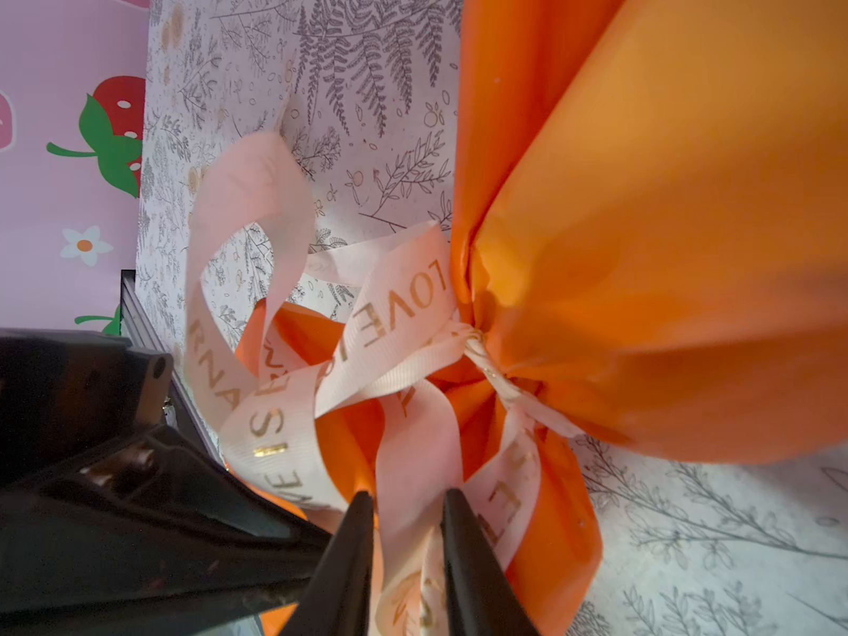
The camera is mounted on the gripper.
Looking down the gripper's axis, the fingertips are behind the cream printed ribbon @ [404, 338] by 20 millimetres.
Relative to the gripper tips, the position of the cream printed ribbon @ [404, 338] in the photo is higher.
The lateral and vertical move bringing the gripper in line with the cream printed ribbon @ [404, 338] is 1 millimetre right and 38 millimetres up.
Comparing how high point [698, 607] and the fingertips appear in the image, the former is lower.
